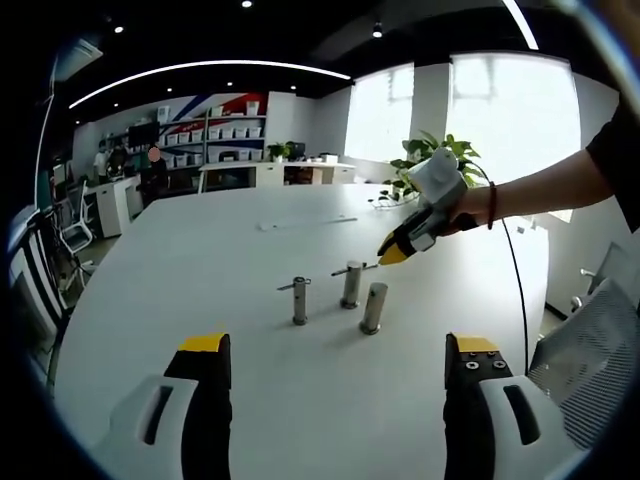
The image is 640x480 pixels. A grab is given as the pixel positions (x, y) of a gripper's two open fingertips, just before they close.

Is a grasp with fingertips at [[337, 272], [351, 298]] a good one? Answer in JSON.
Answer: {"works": true}

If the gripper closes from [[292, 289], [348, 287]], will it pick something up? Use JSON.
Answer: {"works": false, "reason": "finger_hits_object"}

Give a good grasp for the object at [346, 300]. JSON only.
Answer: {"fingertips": [[317, 289], [370, 285]]}

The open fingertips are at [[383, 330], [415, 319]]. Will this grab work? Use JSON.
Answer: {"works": false, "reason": "misses"}

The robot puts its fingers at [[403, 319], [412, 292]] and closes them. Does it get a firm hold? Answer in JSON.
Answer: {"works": false, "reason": "misses"}

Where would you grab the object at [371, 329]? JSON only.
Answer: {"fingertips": [[354, 300], [393, 315]]}

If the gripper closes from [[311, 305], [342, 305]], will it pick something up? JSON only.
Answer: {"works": false, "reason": "misses"}

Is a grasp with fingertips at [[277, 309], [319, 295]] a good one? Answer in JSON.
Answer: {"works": true}

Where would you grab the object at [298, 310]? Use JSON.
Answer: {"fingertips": [[284, 301], [314, 301]]}

